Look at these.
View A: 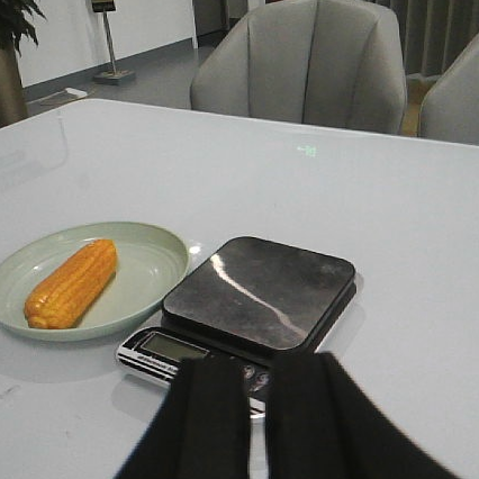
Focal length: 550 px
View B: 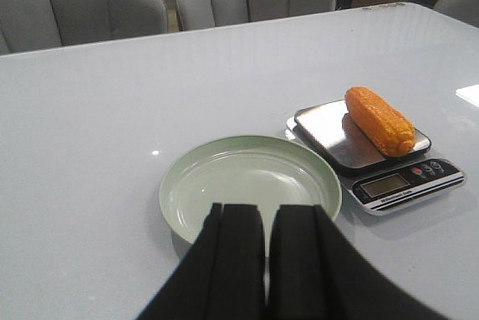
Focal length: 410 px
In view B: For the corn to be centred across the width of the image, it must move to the left.
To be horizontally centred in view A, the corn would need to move right.
